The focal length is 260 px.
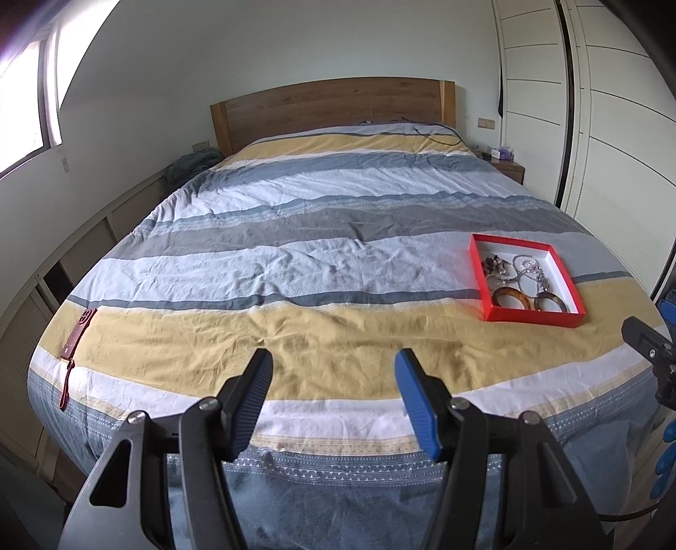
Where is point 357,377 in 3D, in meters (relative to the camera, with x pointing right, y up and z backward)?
(0.028, -0.114, -0.305)

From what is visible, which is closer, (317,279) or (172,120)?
(317,279)

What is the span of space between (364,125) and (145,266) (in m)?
1.532

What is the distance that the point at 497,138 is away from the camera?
163.1 centimetres

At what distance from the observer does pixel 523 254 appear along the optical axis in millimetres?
454

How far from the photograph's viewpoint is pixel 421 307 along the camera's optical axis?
38.8 centimetres

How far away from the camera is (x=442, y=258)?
0.475 m

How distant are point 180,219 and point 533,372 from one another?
3.460ft

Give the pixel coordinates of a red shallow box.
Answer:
(482, 270)

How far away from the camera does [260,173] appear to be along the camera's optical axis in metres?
1.151

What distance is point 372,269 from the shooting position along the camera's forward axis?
475 millimetres

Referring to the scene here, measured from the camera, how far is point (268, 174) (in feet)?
3.663

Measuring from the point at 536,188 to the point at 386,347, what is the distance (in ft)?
6.170

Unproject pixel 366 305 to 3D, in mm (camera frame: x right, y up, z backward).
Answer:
(51, -31, -402)

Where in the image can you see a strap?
(78,328)

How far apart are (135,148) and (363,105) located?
5.518 feet

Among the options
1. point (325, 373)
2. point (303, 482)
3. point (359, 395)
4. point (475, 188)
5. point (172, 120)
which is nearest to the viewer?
point (303, 482)

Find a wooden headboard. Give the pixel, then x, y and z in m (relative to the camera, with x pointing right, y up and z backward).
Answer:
[333,101], at (-0.007, 1.313, -1.521)

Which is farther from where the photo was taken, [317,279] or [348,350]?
[317,279]

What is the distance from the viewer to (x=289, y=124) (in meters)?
1.625
